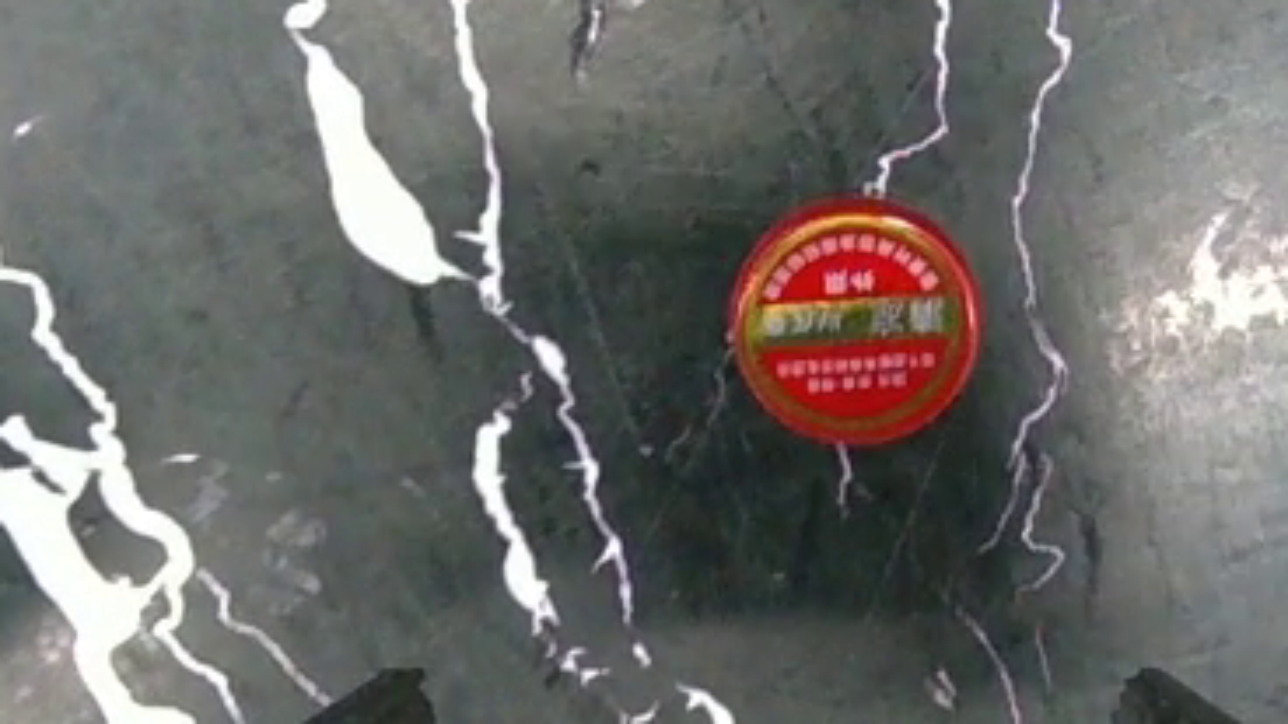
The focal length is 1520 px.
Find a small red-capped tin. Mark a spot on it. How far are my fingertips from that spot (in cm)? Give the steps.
Where the fingertips would meet: pixel (767, 696), depth ~ 14.9 cm
Small red-capped tin: pixel (852, 292), depth ~ 15.6 cm
Forward = object depth - fingertip depth = 15.6 - 14.9 = 0.7 cm
Right of the fingertips ~ 0.9 cm
Down from the fingertips ~ -4.0 cm
Straight-line distance = sqrt(forward**2 + right**2 + down**2) = sqrt(0.7**2 + 0.9**2 + (-4.0)**2) = 4.2 cm
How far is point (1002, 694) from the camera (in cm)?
18.3
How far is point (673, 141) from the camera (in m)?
0.158
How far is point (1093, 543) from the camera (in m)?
0.175
